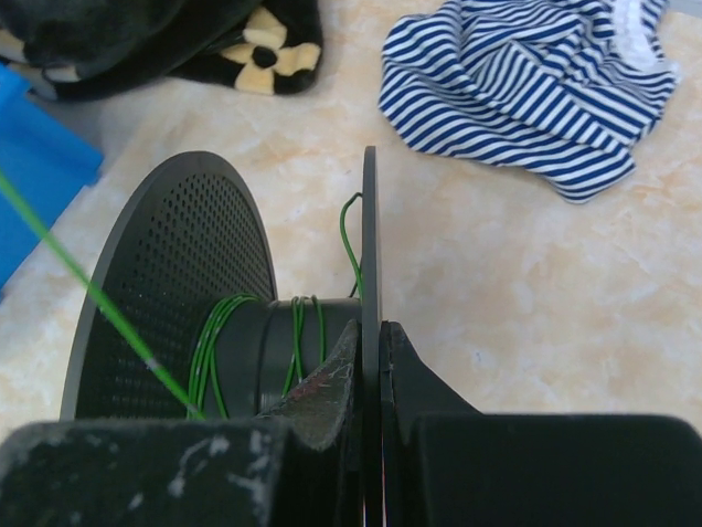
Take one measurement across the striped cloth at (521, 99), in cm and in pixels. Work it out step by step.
Physical size ≈ 22.1 cm
Opposite edges: (380, 99), (667, 99)
Size in the image = 667 - 380 = 287 px
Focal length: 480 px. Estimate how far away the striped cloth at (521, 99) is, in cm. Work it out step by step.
Depth = focal length * physical size / size in the image = 480 * 22.1 / 287 = 37.0 cm
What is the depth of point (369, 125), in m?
0.423
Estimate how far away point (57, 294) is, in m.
0.416
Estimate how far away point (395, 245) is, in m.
0.390
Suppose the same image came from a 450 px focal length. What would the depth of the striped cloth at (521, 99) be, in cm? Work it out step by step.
Depth = focal length * physical size / size in the image = 450 * 22.1 / 287 = 34.7 cm
